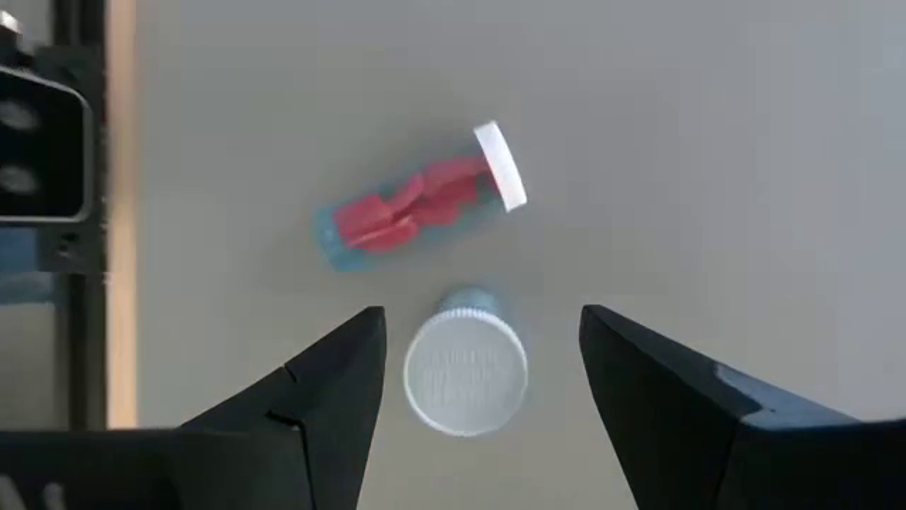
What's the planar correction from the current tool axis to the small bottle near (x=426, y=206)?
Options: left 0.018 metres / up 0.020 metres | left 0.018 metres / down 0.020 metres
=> left 0.018 metres / up 0.020 metres
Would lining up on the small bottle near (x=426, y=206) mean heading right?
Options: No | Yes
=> No
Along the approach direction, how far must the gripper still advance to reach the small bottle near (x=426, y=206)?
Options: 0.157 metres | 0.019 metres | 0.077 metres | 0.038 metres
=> 0.038 metres
